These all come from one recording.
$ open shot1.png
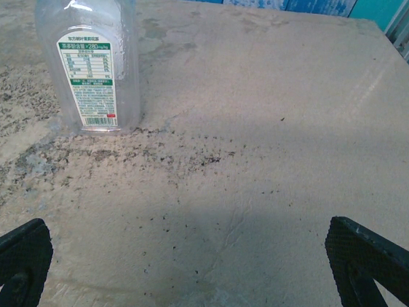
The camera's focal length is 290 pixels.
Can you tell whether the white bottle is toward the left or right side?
Left
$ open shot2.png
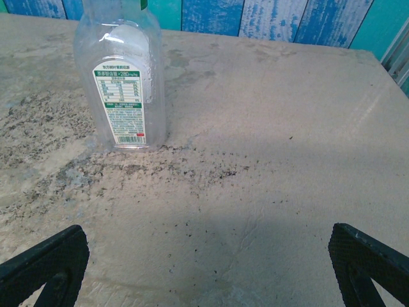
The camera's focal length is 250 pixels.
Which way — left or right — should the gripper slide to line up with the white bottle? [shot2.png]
Left
